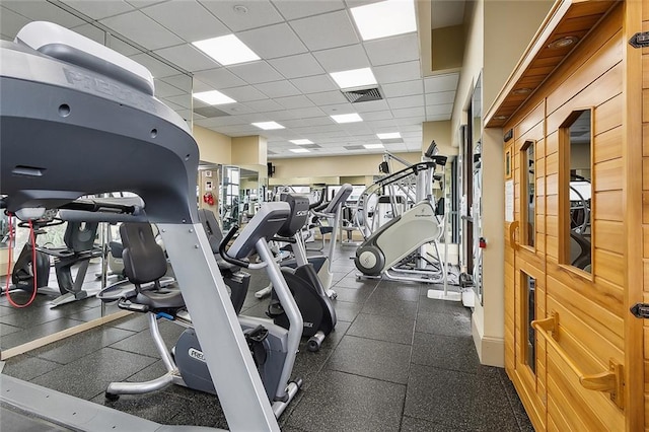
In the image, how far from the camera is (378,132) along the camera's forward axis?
8305mm

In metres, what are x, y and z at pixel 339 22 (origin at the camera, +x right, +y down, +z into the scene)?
(0.16, -2.14, 3.47)

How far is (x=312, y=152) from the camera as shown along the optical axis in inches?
439

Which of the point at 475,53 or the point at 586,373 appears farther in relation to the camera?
the point at 475,53

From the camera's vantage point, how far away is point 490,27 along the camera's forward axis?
225cm

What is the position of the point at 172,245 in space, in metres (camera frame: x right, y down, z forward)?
(-0.47, 0.09, 0.97)

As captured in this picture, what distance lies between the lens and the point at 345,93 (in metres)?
5.58

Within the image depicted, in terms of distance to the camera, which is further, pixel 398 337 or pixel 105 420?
pixel 398 337

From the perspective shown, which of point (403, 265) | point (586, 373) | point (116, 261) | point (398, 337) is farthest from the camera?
point (403, 265)

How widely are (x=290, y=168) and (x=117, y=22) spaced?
29.9ft

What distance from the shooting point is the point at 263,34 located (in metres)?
3.70

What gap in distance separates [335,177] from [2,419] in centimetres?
1103

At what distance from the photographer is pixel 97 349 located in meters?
2.59

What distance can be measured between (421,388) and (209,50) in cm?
441

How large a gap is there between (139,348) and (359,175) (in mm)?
9841

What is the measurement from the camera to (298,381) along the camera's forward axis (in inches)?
79.2

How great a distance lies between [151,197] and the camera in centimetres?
93

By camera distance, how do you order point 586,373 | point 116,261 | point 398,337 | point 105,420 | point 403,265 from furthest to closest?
point 403,265 > point 116,261 > point 398,337 > point 105,420 > point 586,373

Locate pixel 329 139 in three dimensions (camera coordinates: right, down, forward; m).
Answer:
(0.13, -2.22, 9.09)

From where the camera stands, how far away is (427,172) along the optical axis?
482 centimetres

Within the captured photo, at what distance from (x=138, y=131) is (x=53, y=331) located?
3.33 meters

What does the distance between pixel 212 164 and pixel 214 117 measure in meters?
1.61
